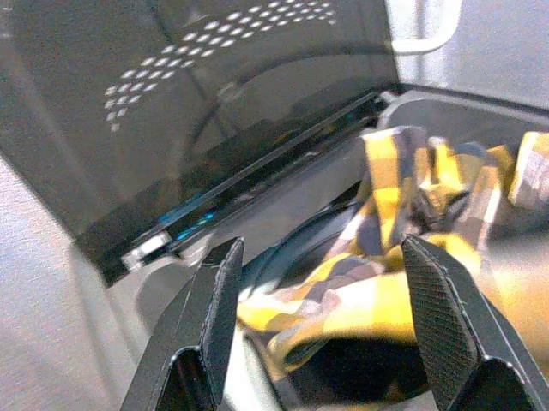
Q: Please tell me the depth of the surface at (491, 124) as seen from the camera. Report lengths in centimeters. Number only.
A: 38
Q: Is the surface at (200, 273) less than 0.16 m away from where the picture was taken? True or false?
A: true
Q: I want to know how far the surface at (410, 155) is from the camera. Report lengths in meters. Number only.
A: 0.38
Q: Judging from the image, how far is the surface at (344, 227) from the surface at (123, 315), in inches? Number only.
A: 12
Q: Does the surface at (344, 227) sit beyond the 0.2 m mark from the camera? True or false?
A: true
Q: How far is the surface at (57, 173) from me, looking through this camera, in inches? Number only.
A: 11
